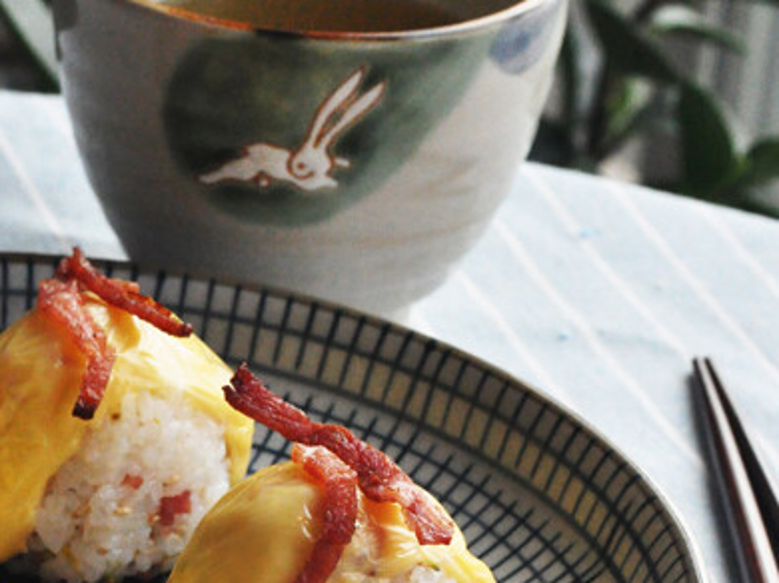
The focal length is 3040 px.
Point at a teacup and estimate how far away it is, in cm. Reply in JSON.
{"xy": [316, 76], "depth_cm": 52.8}
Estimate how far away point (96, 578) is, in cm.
51.6
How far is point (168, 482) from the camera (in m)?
0.52
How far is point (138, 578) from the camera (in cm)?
52.2
